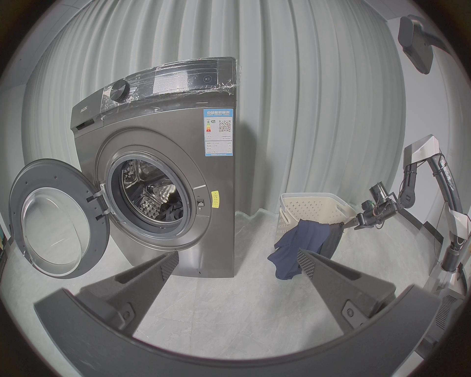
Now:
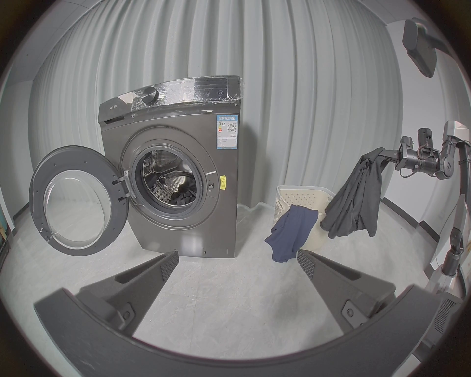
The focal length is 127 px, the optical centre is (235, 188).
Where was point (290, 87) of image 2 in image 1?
[292, 81]
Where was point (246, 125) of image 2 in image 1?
[244, 123]
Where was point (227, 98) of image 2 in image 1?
[218, 85]
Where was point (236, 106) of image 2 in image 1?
[230, 97]
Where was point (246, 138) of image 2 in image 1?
[244, 138]
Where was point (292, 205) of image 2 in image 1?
[300, 221]
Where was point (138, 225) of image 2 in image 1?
[124, 243]
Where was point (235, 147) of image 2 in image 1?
[229, 153]
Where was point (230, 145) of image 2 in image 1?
[223, 150]
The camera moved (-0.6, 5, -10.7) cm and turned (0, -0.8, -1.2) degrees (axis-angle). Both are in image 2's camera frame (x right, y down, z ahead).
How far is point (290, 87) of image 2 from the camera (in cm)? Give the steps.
Same point in image 1: (292, 81)
Lens distortion: too large to triangulate
Depth by eye: about 71.7 cm
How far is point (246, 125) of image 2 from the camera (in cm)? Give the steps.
Same point in image 1: (244, 123)
Lens distortion: small
With the camera's turn undone = (244, 123) rotated by (0, 0.8, 1.2) degrees = (247, 123)
Parallax in y = 123 - 125 = -2 px, too small to triangulate
Depth by eye: about 88.7 cm
